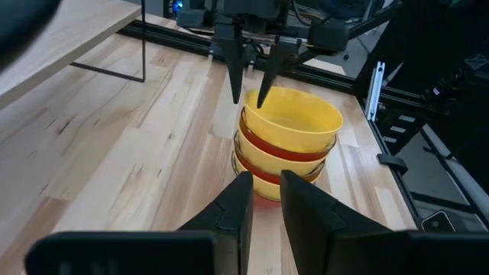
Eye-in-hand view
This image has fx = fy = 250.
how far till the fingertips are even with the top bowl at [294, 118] 230 mm
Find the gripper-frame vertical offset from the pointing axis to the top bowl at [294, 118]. 31 mm down
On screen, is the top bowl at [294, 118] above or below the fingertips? Above
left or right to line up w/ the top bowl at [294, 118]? Right
